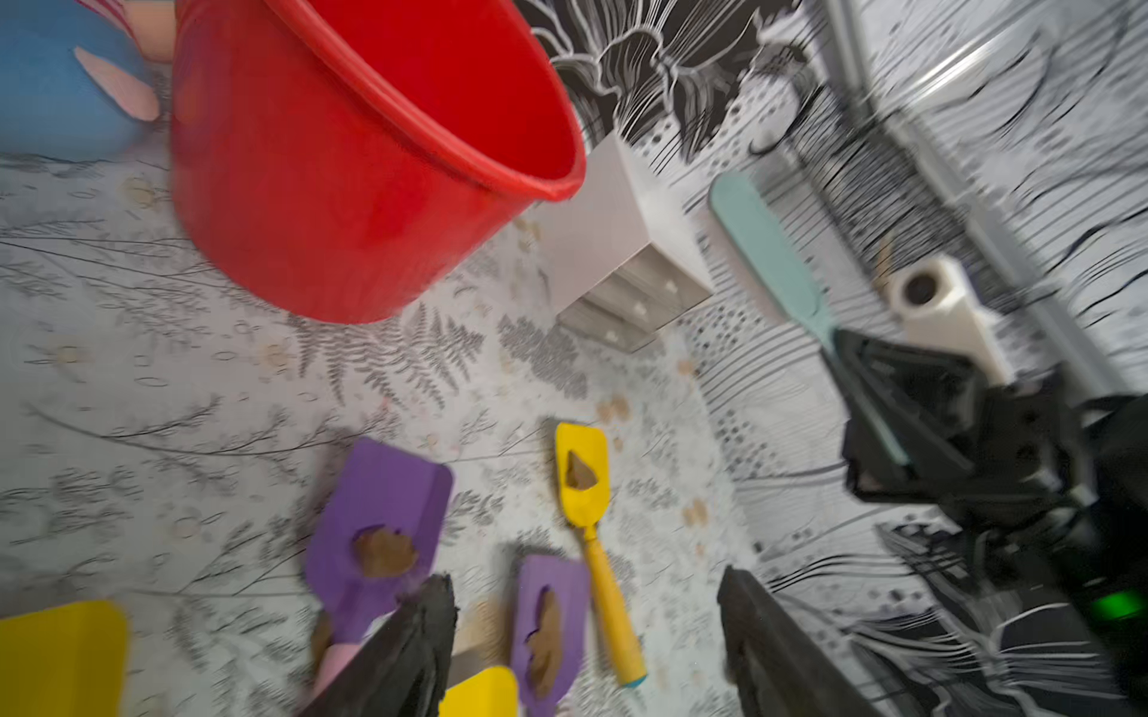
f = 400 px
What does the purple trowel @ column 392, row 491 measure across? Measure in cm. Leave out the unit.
7
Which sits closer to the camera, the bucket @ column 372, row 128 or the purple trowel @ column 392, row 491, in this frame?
bucket
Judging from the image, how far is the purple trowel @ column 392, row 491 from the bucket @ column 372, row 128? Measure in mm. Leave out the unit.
194
